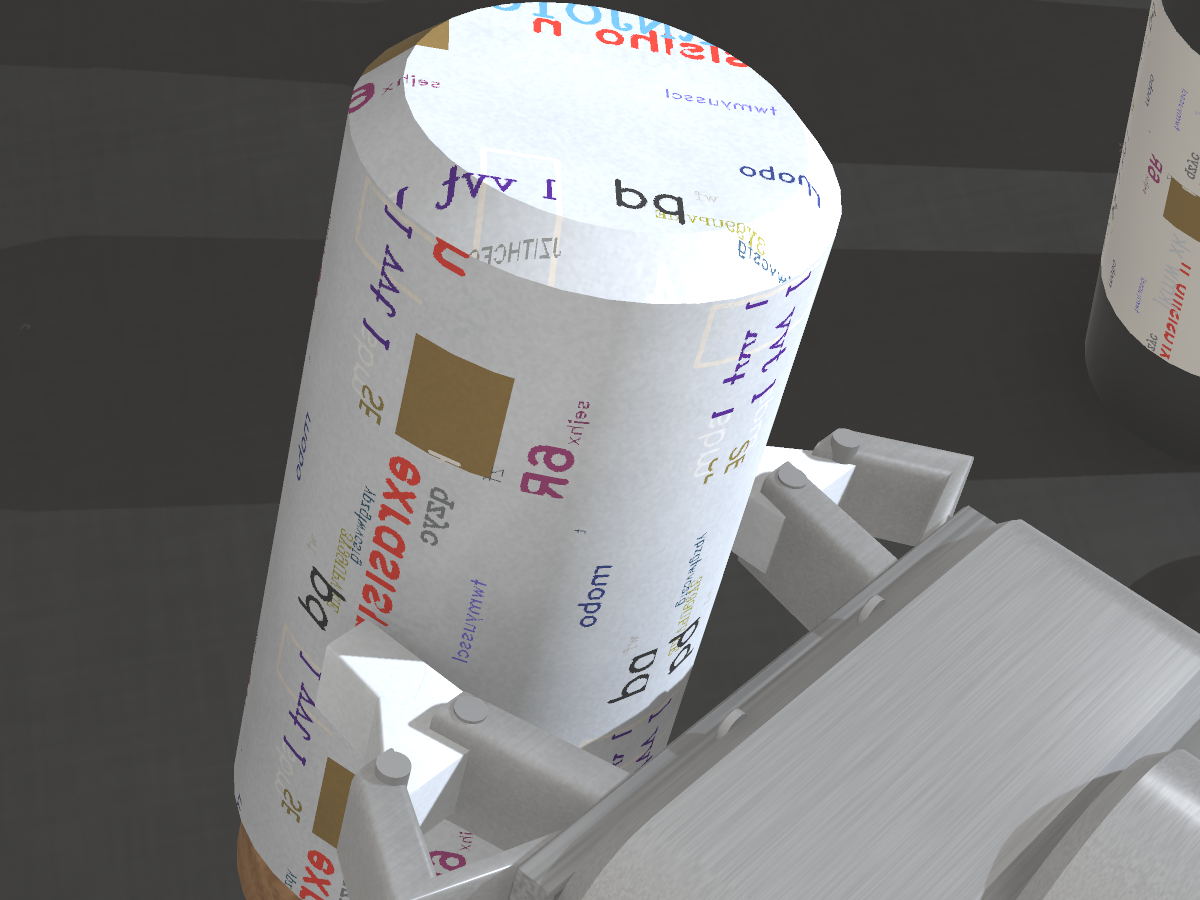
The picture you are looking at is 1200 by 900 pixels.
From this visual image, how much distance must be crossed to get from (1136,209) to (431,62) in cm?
43.1

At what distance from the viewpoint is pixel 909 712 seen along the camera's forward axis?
32.4 cm

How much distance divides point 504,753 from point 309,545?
44mm

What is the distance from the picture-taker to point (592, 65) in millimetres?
323

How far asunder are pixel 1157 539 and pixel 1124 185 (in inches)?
4.24

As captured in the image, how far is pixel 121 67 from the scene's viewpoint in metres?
0.880

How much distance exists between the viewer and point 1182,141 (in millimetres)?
672

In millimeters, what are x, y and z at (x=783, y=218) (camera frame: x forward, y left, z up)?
(307, -23, 29)

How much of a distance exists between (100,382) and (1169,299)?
0.334 meters

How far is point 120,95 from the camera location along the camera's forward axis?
87.1 centimetres

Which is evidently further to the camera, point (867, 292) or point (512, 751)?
point (867, 292)

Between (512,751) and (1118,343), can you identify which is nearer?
(512,751)

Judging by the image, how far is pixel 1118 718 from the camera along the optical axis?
0.332 metres

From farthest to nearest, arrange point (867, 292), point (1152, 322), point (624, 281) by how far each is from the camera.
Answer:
1. point (867, 292)
2. point (1152, 322)
3. point (624, 281)

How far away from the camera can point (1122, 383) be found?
2.485 feet

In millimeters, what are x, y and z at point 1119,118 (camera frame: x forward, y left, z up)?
(850, -178, 114)

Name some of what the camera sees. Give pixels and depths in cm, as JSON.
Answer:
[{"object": "jar", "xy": [528, 394], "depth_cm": 30.4}]

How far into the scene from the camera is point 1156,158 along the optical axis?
0.687m
